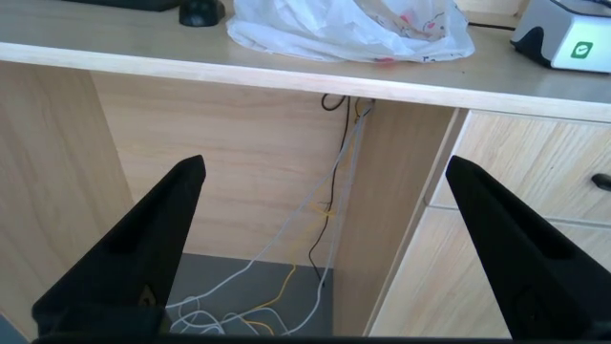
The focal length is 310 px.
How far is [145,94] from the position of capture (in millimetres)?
842

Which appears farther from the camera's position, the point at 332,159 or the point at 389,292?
the point at 332,159

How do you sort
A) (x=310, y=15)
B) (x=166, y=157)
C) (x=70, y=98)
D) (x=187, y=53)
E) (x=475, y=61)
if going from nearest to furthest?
(x=310, y=15) → (x=187, y=53) → (x=475, y=61) → (x=70, y=98) → (x=166, y=157)

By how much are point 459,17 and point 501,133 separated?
14.9 centimetres

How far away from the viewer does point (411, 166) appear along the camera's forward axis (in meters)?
0.44

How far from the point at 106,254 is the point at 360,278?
680mm

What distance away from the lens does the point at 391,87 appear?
291mm

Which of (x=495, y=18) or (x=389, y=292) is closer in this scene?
(x=389, y=292)

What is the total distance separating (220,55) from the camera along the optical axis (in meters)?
0.32

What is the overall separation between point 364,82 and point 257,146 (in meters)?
0.65

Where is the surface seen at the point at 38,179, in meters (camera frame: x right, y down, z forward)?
(-0.612, -0.002, 0.722)

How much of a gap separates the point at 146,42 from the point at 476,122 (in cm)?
36.2

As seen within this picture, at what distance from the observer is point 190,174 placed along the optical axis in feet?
0.38

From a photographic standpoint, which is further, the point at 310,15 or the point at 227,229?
the point at 227,229

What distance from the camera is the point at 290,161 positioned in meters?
0.93

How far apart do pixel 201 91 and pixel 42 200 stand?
0.46 metres

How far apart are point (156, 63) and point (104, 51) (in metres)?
0.06

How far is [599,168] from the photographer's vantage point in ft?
1.09

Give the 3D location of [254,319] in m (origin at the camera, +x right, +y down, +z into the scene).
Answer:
(-0.161, 0.472, 1.049)

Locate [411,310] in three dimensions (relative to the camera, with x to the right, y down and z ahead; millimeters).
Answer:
(187, 223, 530)

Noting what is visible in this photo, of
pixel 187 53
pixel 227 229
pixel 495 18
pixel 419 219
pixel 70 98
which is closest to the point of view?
pixel 187 53

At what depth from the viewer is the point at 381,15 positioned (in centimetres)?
46.7

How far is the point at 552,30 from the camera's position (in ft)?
1.20
